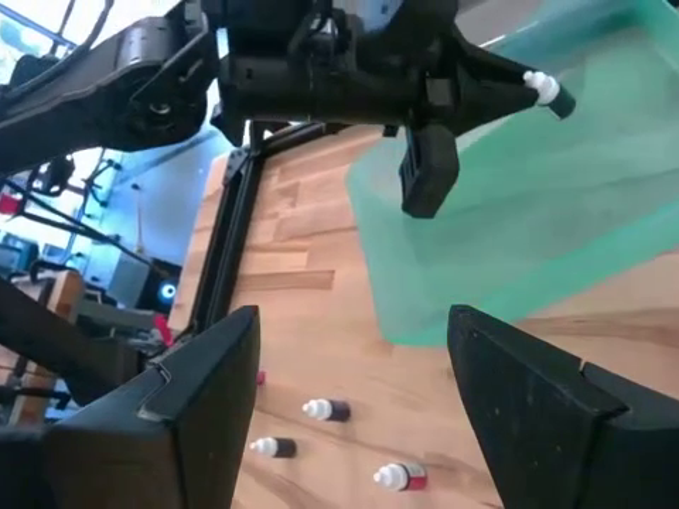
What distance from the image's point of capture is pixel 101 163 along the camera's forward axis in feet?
11.027

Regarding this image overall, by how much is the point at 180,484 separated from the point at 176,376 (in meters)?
0.016

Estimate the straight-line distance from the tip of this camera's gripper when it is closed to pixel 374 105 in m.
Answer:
0.217

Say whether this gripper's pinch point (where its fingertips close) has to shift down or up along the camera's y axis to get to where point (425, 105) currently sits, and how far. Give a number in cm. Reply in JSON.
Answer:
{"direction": "up", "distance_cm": 10.9}

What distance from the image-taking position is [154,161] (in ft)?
10.717

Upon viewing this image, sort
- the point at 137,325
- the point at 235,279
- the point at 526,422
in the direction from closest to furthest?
1. the point at 526,422
2. the point at 235,279
3. the point at 137,325

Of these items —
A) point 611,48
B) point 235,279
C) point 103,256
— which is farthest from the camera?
point 103,256

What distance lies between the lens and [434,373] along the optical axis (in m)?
0.382

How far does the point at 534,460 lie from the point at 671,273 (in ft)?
0.895

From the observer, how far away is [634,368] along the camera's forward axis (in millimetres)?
287

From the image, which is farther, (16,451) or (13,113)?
(13,113)

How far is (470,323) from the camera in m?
0.100

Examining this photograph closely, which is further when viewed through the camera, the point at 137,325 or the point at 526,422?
the point at 137,325

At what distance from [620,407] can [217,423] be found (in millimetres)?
58

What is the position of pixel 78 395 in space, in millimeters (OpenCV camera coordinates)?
(-295, 159, 504)

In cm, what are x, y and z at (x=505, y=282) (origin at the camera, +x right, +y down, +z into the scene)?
(12.8, 2.1, 36.3)

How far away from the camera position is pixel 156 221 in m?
2.875

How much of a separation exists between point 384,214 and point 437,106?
17.5 cm

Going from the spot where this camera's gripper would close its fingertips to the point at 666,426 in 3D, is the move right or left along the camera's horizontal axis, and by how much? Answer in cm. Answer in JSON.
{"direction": "right", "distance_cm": 3.5}

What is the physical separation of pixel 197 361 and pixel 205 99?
0.773 ft

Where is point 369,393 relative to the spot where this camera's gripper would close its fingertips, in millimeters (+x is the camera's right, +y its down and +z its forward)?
(21, 109, 313)

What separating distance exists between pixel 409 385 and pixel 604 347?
15.4 cm

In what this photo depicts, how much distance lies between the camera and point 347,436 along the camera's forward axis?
0.424 m

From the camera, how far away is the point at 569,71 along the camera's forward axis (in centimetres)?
37.7

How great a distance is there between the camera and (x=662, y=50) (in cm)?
32.9

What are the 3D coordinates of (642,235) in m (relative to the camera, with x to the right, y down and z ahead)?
(0.183, -0.012, 0.284)

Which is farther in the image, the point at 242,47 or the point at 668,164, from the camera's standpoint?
the point at 668,164
